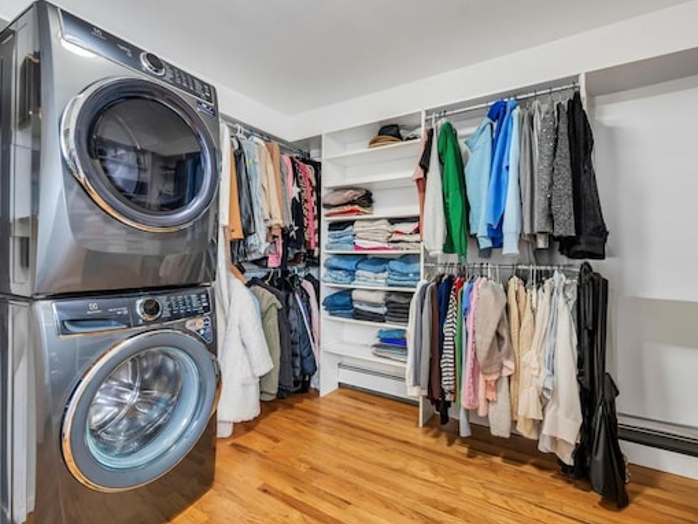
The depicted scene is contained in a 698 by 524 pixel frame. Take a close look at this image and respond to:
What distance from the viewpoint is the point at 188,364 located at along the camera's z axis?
1391 mm

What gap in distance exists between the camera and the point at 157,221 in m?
1.26

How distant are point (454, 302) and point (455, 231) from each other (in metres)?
0.40

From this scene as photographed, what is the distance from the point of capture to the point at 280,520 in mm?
1384

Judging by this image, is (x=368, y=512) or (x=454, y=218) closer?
(x=368, y=512)

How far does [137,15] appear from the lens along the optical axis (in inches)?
70.8

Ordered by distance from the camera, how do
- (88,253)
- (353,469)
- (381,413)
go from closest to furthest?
(88,253) < (353,469) < (381,413)

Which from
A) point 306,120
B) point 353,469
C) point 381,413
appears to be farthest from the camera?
point 306,120

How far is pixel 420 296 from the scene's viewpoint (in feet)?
6.50

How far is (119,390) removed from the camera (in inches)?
52.6

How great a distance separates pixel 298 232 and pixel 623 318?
2027mm

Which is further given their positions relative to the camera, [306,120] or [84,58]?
[306,120]

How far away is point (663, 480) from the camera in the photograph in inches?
62.9

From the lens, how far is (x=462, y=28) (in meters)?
1.84

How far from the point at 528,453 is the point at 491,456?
8.5 inches

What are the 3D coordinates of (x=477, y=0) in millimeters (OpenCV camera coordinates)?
(623, -1259, 1627)

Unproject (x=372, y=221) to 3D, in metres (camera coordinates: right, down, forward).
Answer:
(0.17, -0.29, 2.46)

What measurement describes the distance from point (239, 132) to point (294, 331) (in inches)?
55.5

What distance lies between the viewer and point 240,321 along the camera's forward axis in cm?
203

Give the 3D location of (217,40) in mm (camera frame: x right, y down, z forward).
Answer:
(-760, -1283, 1993)

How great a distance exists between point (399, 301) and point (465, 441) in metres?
0.92

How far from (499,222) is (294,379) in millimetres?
1683

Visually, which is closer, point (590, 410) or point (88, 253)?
point (88, 253)
